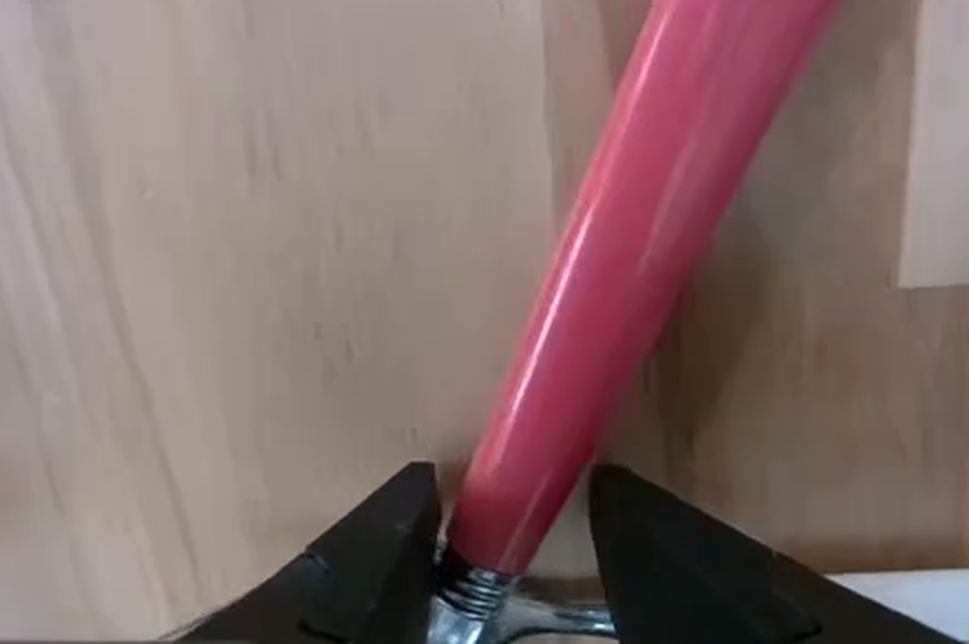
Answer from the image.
> Is the pink fork handle positioned to the left or right of the gripper in this frame?
Right
> Tell me how far into the scene the pink fork handle sits, measured from the camera.
6.5 centimeters
